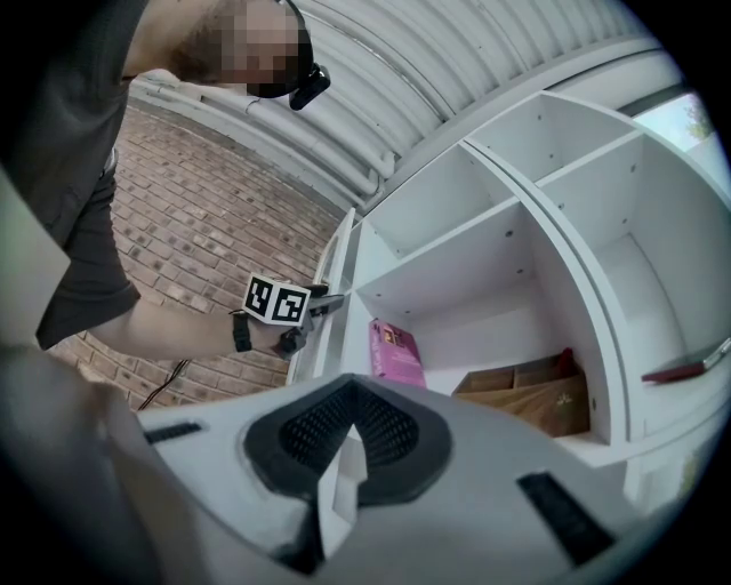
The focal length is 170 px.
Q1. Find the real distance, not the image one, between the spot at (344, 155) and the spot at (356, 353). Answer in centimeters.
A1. about 134.4 centimeters

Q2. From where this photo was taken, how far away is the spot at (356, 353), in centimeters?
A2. about 37.4 centimeters

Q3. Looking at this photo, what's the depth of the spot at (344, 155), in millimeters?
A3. about 1078 millimeters

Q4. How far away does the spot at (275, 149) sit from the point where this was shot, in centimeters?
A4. about 90.9 centimeters

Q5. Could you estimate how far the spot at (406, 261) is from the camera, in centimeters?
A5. about 33.6 centimeters

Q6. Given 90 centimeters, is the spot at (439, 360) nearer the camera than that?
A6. yep

